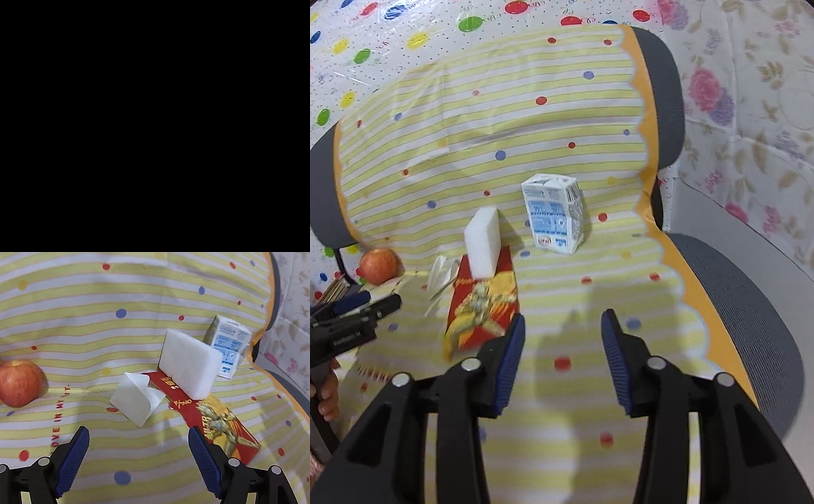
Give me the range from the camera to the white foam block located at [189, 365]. Approx. 0.216 m
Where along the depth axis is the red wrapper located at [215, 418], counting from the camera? Approx. 0.192 m
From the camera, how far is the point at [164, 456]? Approx. 0.149 m
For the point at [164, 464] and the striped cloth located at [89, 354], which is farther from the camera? The striped cloth located at [89, 354]
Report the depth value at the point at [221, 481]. Approx. 0.062 m
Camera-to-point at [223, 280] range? Approx. 0.231 m
